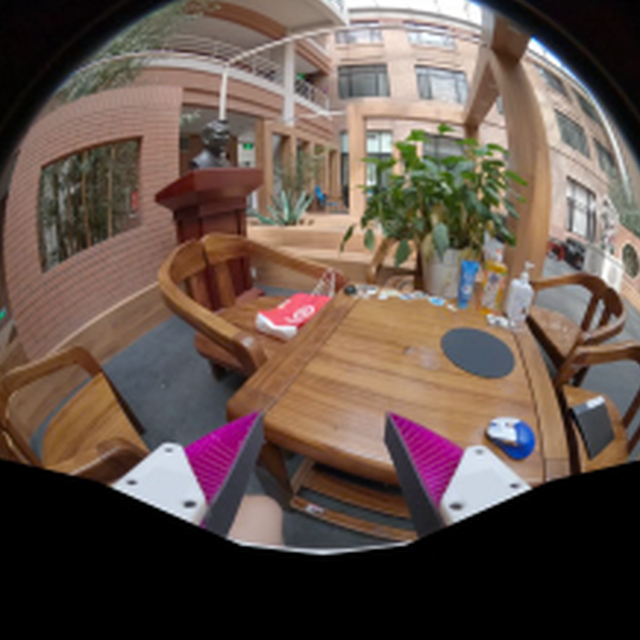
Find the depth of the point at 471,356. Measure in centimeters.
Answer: 53 centimeters
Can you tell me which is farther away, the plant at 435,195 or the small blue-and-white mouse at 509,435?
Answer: The plant
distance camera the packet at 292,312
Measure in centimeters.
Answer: 102 centimeters
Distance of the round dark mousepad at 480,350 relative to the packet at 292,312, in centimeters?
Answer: 70 centimeters
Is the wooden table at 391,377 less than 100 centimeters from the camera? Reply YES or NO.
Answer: YES
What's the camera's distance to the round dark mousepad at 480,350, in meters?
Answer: 0.55 meters
